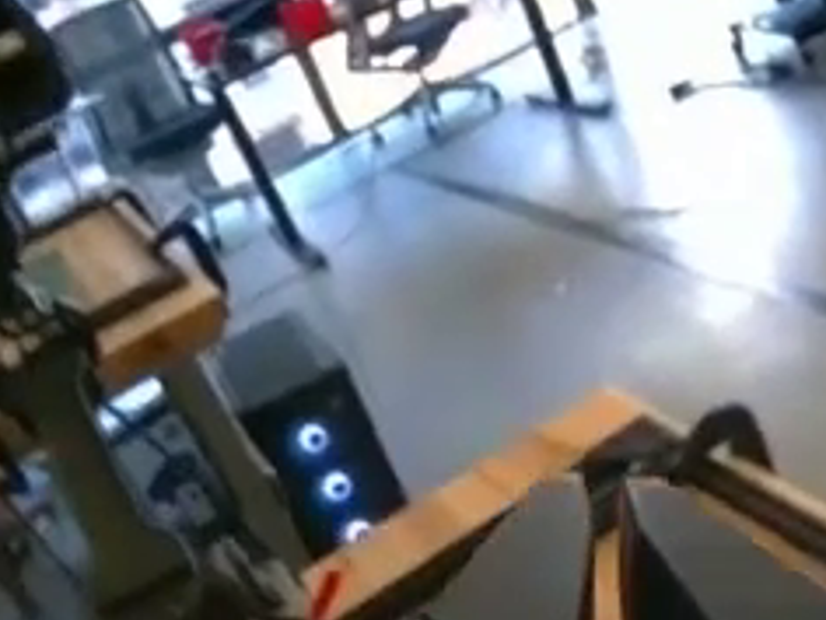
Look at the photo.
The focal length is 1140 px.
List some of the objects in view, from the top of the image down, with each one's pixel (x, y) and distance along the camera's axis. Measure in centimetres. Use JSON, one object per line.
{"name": "black office chair", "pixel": [148, 117], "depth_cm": 402.0}
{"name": "black computer tower", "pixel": [295, 397], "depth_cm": 206.5}

